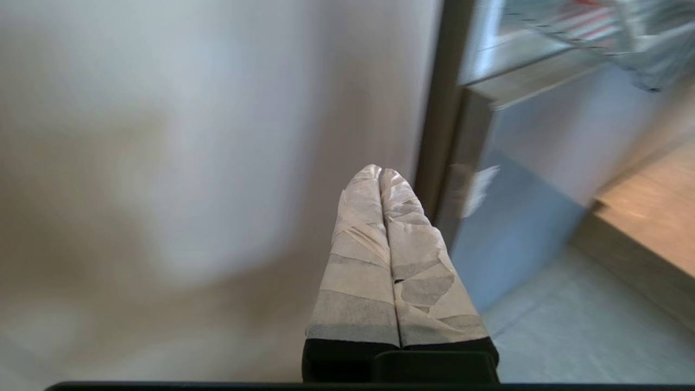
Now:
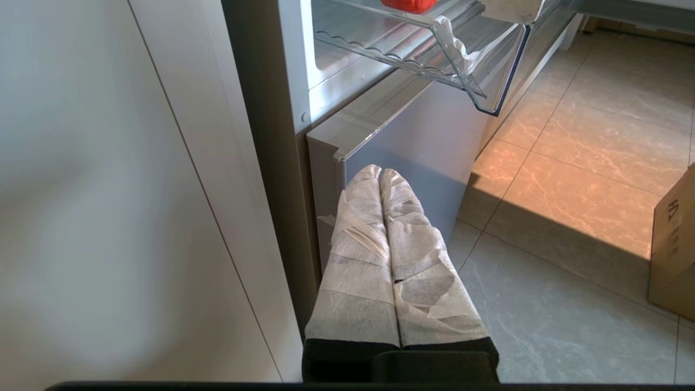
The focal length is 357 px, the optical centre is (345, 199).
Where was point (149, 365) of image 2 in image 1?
[302, 235]
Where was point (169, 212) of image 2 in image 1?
[358, 116]
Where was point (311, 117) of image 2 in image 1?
[474, 75]
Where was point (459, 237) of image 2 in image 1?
[563, 258]
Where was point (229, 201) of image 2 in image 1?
[394, 127]
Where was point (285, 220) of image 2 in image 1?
[422, 164]
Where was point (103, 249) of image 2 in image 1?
[316, 126]
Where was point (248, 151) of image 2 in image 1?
[420, 90]
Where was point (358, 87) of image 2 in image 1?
[520, 60]
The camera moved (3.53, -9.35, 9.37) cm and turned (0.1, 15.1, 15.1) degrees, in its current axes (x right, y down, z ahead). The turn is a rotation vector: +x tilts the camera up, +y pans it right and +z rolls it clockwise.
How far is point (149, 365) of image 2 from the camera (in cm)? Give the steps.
Match in image 1: (302, 235)
Lens distortion: small
With the camera's turn undone = (302, 235) rotated by (-0.1, -15.1, -15.1) degrees = (214, 262)
Disparity in y = 262 - 365 = -103 px
Pixels from centre = 262 - 199 = 63 px
Depth = (focal length × move down - pixels from centre × move ahead) / disparity = (357 × (-9.35) - 63 × 9.37) / (-103) = (-3337.95 - 590.31) / (-103) = -3928.26 / (-103) = 38.1 cm
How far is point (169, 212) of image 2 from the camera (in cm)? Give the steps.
Match in image 1: (358, 116)
Lens distortion: small
With the camera's turn undone = (358, 116) rotated by (-0.1, -15.1, -15.1) degrees = (240, 126)
Disparity in y = 126 - 212 = -86 px
Pixels from centre = 126 - 199 = -73 px
Depth = (focal length × move down - pixels from centre × move ahead) / disparity = (357 × (-9.35) - (-73) × 9.37) / (-86) = (-3337.95 - (-684.01)) / (-86) = -2653.94 / (-86) = 30.9 cm
